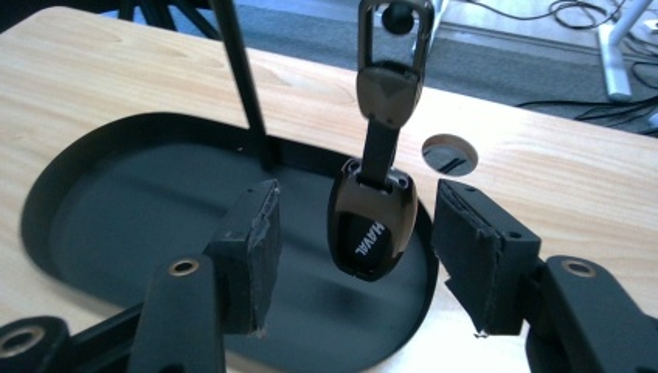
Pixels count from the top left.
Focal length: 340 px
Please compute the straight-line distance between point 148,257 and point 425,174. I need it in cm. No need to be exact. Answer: 23 centimeters
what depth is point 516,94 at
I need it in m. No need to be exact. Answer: 1.37 meters
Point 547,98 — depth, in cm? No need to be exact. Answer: 135 centimeters
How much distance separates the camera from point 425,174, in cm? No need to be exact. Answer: 29 centimeters
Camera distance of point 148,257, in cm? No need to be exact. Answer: 25 centimeters
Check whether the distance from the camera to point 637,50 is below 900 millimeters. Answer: No
